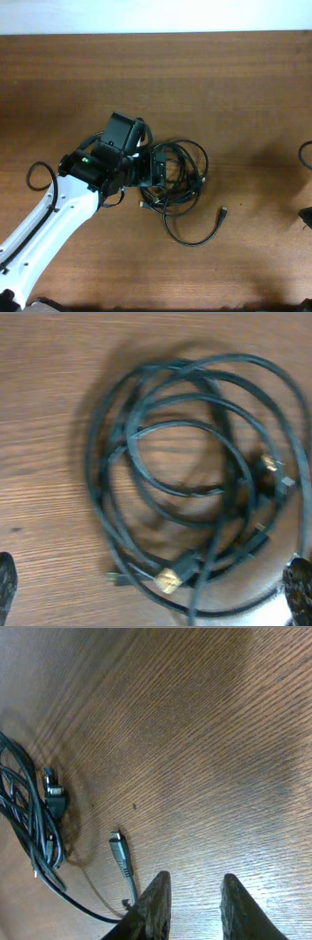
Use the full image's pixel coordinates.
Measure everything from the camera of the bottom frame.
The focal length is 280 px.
[request] Is the loose plug at pixel 119,848 on the gripper's right or left side?
[reply] That's left.
[request] Along the direction of approach, how far does the loose plug at pixel 119,848 lie ahead of the tips?
[reply] Approx. 13 centimeters.
